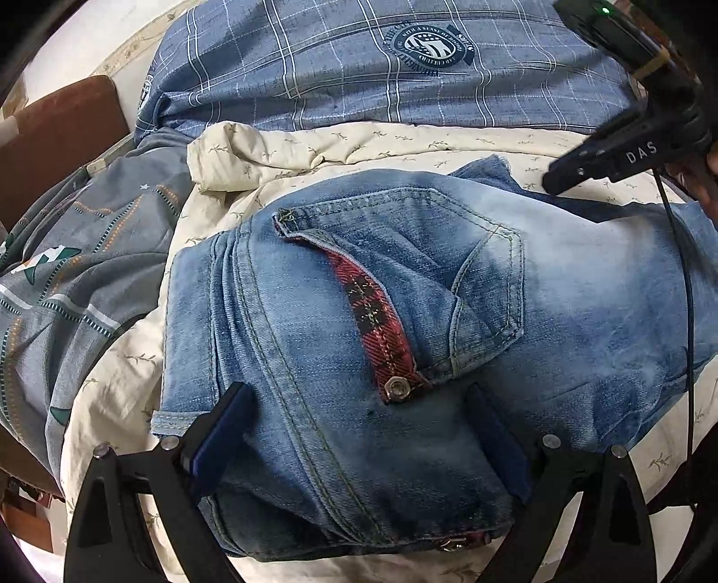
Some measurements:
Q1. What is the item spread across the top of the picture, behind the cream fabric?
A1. Blue checked fabric with a round emblem.

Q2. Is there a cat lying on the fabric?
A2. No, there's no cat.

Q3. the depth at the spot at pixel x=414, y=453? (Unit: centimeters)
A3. The spot at pixel x=414, y=453 sits about 8.6cm away.

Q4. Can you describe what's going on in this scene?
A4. A folded pair of blue jeans lies on a cream cloth with a small sprig print, between the dark jaws of a gripper. Other fabrics surround it, including a blue checked one and a grey patterned one. At the upper right, a hand is by a black device marked DAS.

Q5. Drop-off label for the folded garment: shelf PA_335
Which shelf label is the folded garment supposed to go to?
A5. The folded garment should go to shelf PA_335.

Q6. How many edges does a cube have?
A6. A cube has twelve edges.

